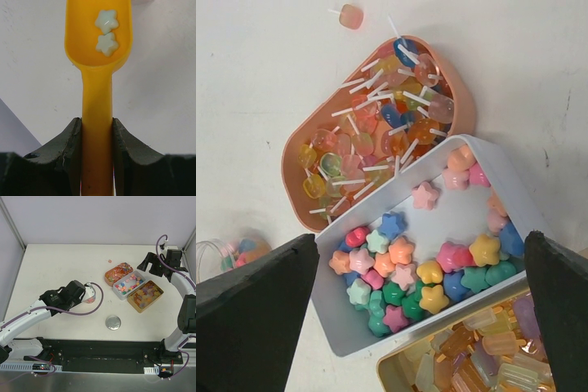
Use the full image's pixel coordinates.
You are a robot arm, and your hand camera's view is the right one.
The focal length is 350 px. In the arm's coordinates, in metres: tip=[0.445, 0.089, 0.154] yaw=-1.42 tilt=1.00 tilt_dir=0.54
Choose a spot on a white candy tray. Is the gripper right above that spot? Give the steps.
White candy tray: pixel (453, 220)
Spot straight below the gripper: (504, 225)
Gap right in the picture ≈ -0.050 m
Gap up in the picture ≈ 0.003 m
Picture right, in the arm's axes = (cos(yaw), sin(yaw)) = (cos(-1.42), sin(-1.42)) = (0.150, -0.989)
Picture up, in the arm's axes = (-sin(yaw), cos(yaw)) = (0.989, 0.150)
Move = gap right · picture right + gap up · picture up = -0.050 · (0.150, -0.989) + 0.003 · (0.989, 0.150) = (-0.005, 0.050) m
Target = tip + move = (0.445, 0.089) + (-0.005, 0.050) = (0.440, 0.139) m
Distance to move = √((-0.005)² + 0.050²) = 0.050 m
Lined up (within 0.02 m)? 0.050 ≥ 0.02, so no
